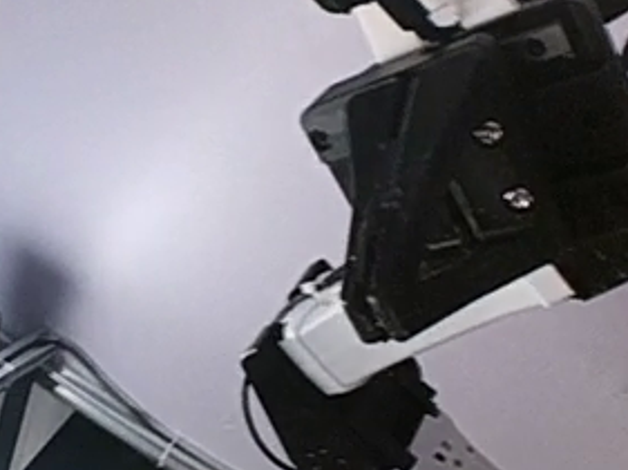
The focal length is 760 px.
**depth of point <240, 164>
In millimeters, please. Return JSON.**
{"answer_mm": 739}

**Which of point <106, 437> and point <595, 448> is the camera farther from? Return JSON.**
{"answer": "point <106, 437>"}

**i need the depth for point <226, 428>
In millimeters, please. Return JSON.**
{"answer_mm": 836}

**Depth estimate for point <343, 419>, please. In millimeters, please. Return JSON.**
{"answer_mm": 454}

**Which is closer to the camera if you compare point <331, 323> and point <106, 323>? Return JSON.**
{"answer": "point <331, 323>"}

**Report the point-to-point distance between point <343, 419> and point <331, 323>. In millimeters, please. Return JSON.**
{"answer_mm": 76}

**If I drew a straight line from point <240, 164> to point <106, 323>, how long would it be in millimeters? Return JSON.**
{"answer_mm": 261}

